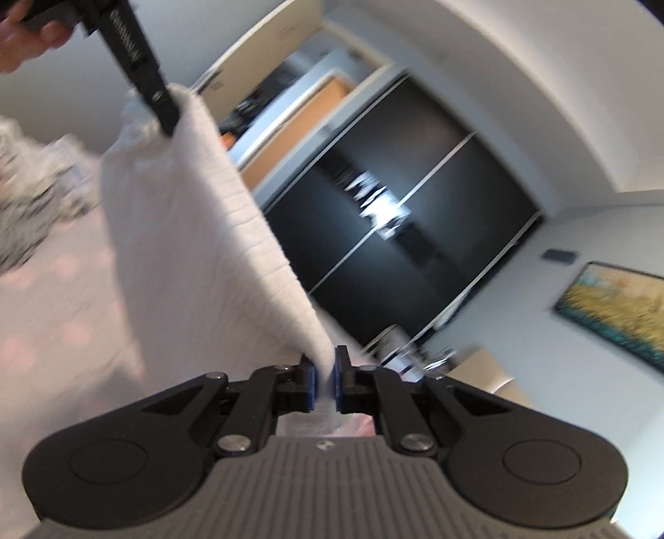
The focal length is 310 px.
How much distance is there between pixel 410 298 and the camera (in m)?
2.602

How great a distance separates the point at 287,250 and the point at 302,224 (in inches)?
10.47

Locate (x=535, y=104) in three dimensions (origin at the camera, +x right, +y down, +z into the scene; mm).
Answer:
(1429, -1192, 1509)

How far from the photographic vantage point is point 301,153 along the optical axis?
2474 mm

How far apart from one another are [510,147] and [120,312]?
2854 mm

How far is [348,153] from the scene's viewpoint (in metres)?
2.499

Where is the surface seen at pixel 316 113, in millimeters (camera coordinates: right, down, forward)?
(-160, -2379, 4027)

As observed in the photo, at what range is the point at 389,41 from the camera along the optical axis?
2.173 m

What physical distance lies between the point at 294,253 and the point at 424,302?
47.23 inches

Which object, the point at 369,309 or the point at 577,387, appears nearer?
the point at 577,387

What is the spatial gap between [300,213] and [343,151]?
66.0 cm

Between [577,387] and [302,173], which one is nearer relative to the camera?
[577,387]

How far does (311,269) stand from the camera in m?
2.680

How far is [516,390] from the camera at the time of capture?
116.5cm

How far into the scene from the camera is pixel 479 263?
2470mm

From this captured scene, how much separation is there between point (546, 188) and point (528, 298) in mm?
1173

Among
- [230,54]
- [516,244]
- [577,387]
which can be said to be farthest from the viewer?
[516,244]

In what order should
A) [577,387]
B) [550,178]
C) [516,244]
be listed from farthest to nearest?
1. [516,244]
2. [550,178]
3. [577,387]

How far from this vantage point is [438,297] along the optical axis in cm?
257.2

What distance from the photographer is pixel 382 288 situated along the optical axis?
2.620 metres

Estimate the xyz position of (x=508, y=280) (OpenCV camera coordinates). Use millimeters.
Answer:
(1447, 21, 2174)

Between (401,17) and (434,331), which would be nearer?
(401,17)

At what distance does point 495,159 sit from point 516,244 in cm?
77.6
